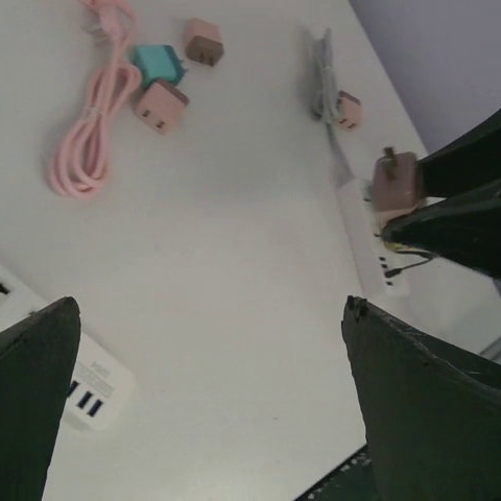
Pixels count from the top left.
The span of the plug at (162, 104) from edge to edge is 0.041 metres.
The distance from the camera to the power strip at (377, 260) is 0.539 metres.
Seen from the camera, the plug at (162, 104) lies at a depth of 0.454 metres.
